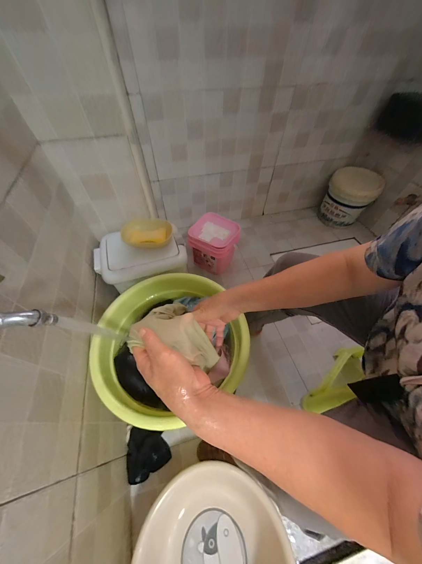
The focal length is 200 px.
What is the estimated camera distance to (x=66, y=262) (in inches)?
17.53

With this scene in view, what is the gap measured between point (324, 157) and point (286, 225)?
0.37 metres

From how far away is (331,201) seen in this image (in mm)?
1074

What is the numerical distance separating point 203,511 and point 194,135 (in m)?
1.23

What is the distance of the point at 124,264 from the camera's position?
552 mm

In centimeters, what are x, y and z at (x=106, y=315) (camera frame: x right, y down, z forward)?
(-26.8, 8.5, 50.4)

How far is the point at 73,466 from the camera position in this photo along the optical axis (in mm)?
341

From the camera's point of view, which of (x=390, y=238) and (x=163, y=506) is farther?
(x=163, y=506)

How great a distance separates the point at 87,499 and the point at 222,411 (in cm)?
37.2

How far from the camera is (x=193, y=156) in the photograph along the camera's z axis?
868mm

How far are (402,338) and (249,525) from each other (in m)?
0.61

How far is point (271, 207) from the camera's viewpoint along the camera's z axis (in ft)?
3.89

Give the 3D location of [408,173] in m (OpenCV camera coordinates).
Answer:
(0.881, -0.482, 0.881)

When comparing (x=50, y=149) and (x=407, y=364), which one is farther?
(x=50, y=149)

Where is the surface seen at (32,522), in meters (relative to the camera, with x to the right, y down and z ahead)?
(-0.227, 0.305, 0.251)

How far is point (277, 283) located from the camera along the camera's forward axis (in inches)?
14.30

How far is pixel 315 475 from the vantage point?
18.9 cm

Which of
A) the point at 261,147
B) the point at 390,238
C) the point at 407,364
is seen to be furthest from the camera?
the point at 261,147

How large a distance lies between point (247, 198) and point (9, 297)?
1085 mm

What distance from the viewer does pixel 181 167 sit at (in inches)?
34.74

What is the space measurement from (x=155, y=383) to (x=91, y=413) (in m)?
0.33

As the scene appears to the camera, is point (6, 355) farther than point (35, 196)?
No

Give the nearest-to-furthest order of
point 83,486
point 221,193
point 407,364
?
1. point 407,364
2. point 83,486
3. point 221,193
